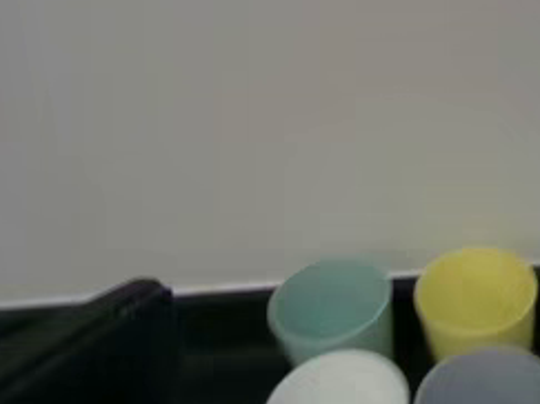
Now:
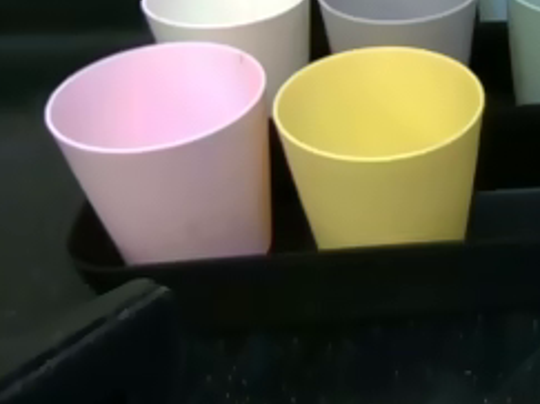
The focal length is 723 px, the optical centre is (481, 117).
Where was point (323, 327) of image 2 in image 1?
out of view
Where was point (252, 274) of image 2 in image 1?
out of view
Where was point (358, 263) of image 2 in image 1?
out of view
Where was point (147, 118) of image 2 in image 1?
out of view
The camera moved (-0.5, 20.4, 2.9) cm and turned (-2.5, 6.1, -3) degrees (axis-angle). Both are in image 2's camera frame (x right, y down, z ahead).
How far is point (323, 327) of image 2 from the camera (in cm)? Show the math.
Match in image 1: out of view, so can't triangulate
Depth by eye: about 28.8 cm
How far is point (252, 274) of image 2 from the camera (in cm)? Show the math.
Match in image 1: out of view, so can't triangulate
Depth by eye: about 26.8 cm
